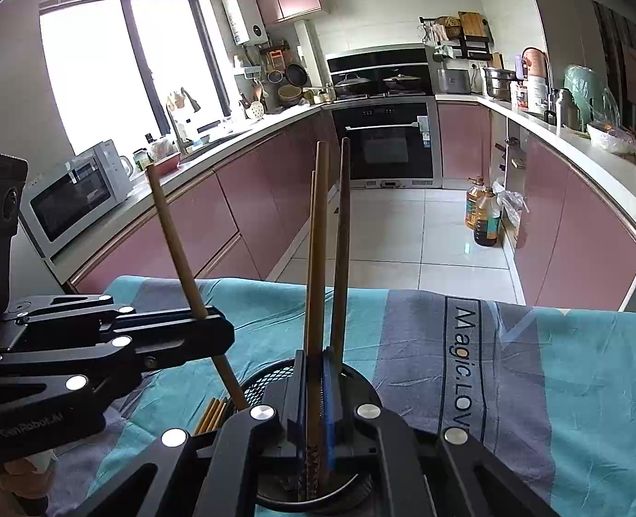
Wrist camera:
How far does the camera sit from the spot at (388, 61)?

1.96 m.

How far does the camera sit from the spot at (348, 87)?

2.04 m.

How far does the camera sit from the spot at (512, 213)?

1.20 m.

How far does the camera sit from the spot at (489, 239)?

1.46 m.

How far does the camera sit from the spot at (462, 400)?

0.19 m.

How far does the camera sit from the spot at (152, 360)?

0.09 m.

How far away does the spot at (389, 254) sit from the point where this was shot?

1.61 m.

